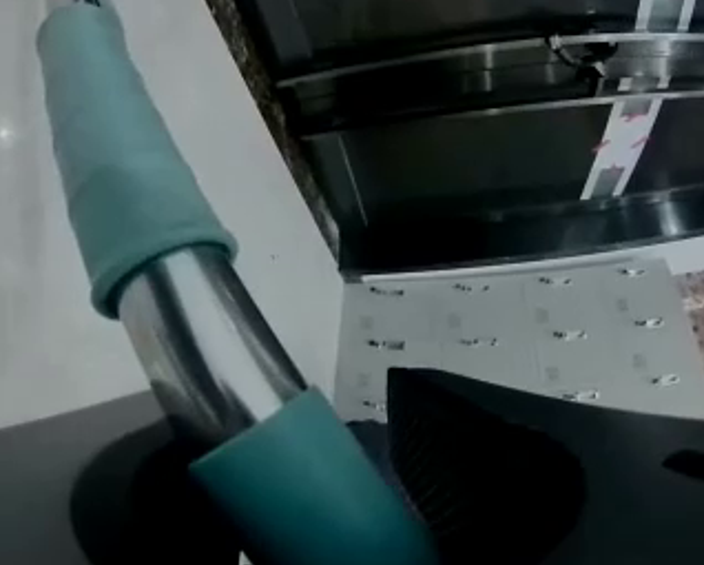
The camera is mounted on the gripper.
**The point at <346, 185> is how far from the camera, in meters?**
1.387 m.

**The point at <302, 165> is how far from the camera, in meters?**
1.189 m.

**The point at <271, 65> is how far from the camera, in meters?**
0.873 m.

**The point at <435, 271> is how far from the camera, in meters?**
1.633 m.

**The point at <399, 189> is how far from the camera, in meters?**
1.401 m.

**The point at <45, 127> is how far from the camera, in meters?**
0.292 m.

